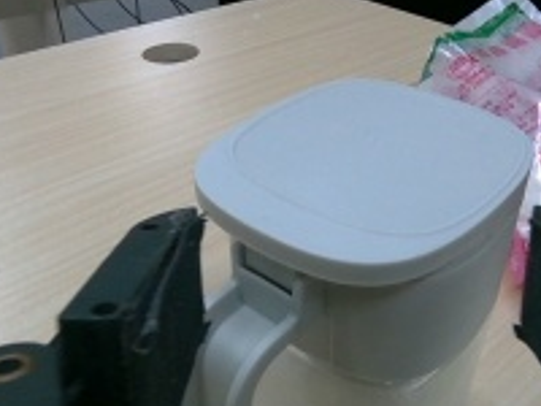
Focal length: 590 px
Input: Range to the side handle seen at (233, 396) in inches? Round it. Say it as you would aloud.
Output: five inches
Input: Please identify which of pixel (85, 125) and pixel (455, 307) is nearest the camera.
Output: pixel (455, 307)
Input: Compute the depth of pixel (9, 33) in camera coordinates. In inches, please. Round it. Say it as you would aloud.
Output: fifty-eight inches
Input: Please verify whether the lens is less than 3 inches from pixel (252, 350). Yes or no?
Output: no
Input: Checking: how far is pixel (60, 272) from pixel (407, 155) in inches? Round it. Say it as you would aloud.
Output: eight inches
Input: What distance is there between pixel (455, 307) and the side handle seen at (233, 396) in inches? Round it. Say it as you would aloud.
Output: two inches
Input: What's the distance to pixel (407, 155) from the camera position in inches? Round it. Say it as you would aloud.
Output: six inches
